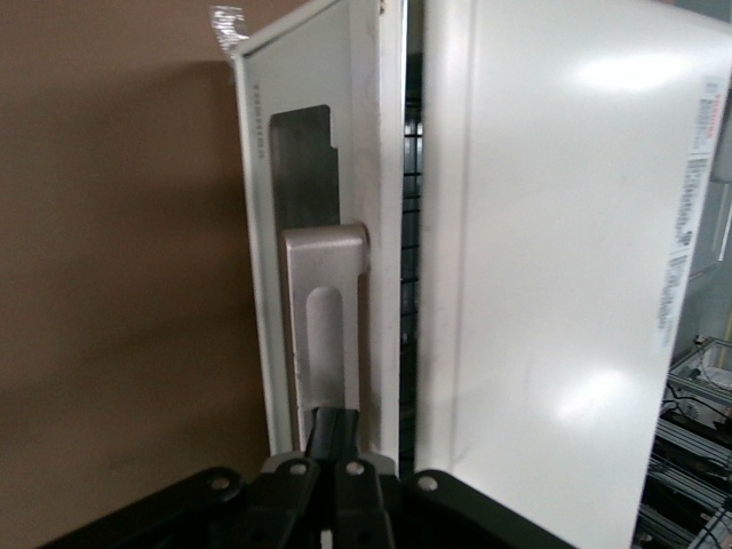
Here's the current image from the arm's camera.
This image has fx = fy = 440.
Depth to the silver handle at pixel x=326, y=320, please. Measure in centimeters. 14.2 cm
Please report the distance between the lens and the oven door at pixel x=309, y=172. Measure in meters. 0.213 m
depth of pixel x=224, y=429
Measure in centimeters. 34.5 cm
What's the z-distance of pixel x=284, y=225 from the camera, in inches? 10.1 in
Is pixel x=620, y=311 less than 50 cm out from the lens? yes
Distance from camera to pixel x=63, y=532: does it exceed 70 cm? no
